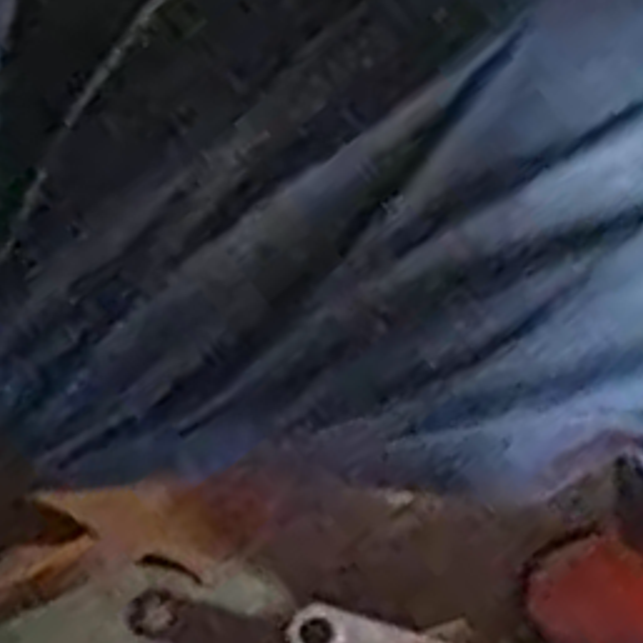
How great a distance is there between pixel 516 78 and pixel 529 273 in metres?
0.055

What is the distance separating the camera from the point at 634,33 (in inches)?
17.29

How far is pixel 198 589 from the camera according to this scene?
42.81 inches

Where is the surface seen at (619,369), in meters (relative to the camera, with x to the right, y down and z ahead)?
(0.085, 0.013, 0.467)

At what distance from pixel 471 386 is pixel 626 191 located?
76 mm

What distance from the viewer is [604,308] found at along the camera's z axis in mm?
464

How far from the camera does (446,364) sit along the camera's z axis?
1.596 ft

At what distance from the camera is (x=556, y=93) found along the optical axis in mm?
454

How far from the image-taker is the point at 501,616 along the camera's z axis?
94.4 cm

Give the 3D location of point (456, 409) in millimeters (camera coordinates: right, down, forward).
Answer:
(40, 26, 488)

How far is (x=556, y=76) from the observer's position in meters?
0.453

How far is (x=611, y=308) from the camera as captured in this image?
46.3 centimetres

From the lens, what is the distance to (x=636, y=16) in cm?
43.8

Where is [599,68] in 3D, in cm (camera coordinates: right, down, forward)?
(7.5, -6.8, 44.5)
